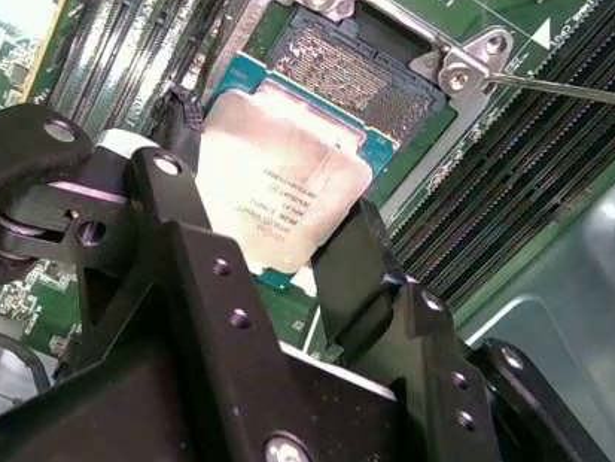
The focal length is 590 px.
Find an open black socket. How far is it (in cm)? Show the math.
Pixel: (355, 76)
Edges: (292, 19), (440, 108)
Size in the image = sqrt((440 - 292)^2 + (108 - 19)^2) = 173 px
Actual size ≈ 5.2 cm
Distance = focal length * actual size / size in the image = 590 * 5.2 / 173 = 17.7 cm
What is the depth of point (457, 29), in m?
0.165
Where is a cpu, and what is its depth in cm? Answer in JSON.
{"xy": [282, 187], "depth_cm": 14.9}
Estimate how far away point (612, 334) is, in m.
0.167
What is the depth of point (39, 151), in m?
0.099
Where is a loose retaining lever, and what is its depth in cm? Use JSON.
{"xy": [596, 94], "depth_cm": 13.2}
